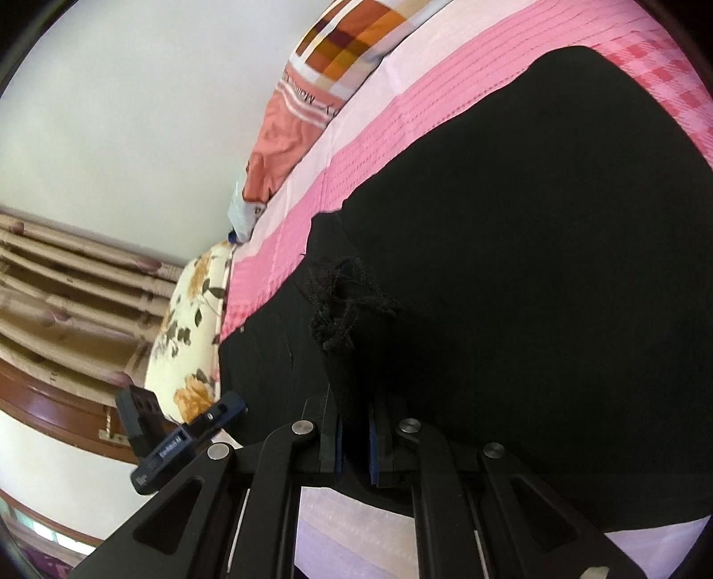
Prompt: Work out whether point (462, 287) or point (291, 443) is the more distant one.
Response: point (462, 287)

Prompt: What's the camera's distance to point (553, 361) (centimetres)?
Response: 8.1

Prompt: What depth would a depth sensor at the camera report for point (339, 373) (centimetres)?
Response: 8.3

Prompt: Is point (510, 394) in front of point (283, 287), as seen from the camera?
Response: Yes.

